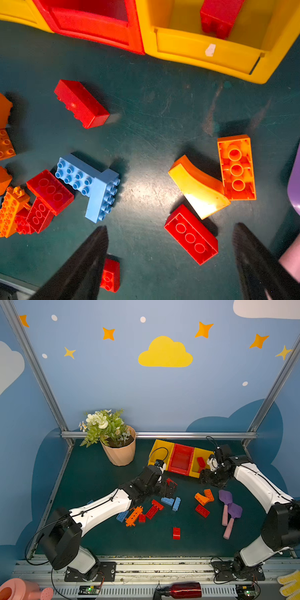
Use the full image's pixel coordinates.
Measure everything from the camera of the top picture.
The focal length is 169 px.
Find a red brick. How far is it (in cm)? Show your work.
Pixel: (190, 234)
Edge pixels: (181, 245), (203, 225)
Size in the image = sqrt((203 - 181)^2 + (245 - 225)^2) = 30 px
True size ≈ 3.8 cm
Depth = focal length * true size / size in the image = 169 * 3.8 / 30 = 21.4 cm
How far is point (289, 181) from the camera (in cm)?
17.6
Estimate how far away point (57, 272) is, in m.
0.06
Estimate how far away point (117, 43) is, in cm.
17.4
